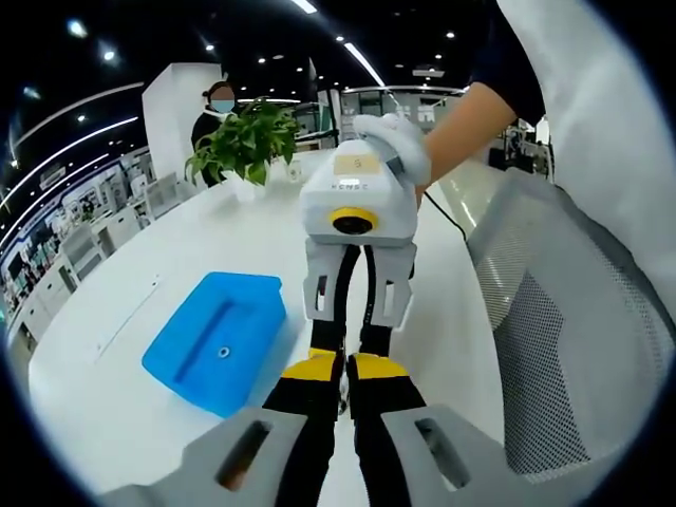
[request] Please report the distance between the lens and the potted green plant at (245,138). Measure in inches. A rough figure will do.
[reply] 20 in
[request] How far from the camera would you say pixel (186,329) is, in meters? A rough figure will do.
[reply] 0.22 m
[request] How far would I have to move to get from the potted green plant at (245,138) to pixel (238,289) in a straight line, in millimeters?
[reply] 463 mm
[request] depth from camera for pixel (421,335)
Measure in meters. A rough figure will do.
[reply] 0.22 m
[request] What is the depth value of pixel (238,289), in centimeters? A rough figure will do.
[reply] 27 cm
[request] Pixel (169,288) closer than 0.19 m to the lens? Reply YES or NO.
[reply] NO
